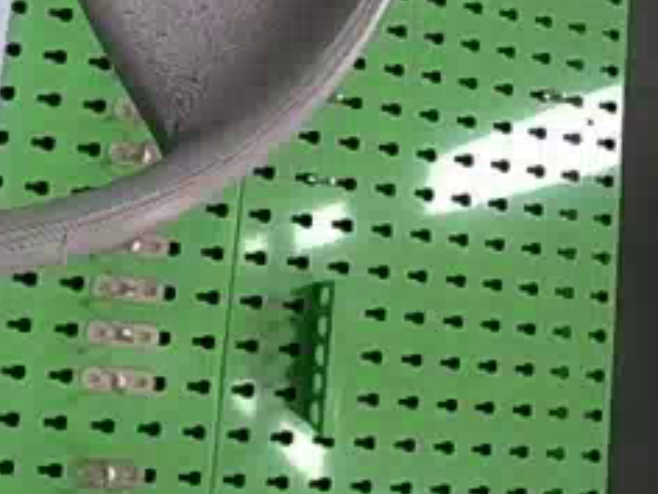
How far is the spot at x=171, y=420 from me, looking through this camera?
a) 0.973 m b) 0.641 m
b
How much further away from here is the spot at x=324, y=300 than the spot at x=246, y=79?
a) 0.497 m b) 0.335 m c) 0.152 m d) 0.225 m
a
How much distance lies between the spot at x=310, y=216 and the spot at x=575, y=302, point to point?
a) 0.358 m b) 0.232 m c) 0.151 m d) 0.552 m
a
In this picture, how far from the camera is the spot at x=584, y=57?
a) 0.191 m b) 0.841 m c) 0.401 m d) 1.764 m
b
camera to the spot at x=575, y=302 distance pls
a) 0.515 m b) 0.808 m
b
